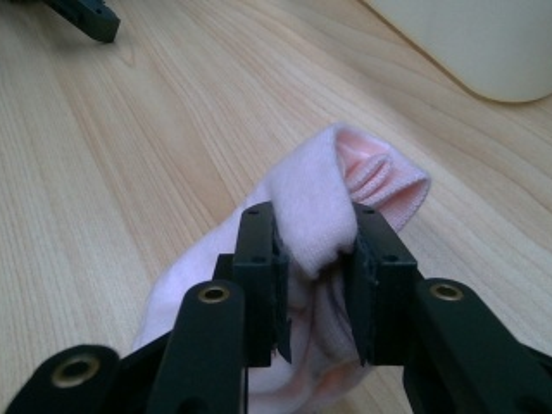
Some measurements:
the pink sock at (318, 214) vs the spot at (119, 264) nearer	the pink sock at (318, 214)
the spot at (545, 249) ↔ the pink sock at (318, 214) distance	10.3 cm
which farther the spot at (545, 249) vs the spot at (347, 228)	the spot at (545, 249)
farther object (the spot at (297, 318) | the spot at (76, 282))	the spot at (76, 282)
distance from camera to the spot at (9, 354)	13.9 cm
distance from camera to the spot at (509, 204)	14.9 cm
